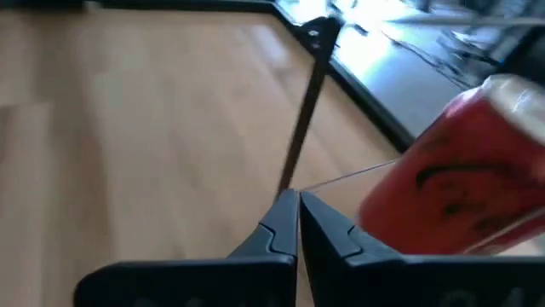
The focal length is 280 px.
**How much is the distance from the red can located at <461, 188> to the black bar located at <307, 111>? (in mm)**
85 millimeters

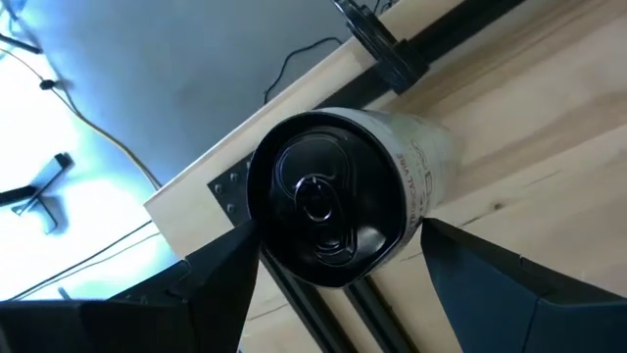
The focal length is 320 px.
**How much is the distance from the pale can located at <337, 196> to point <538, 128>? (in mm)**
181 millimeters

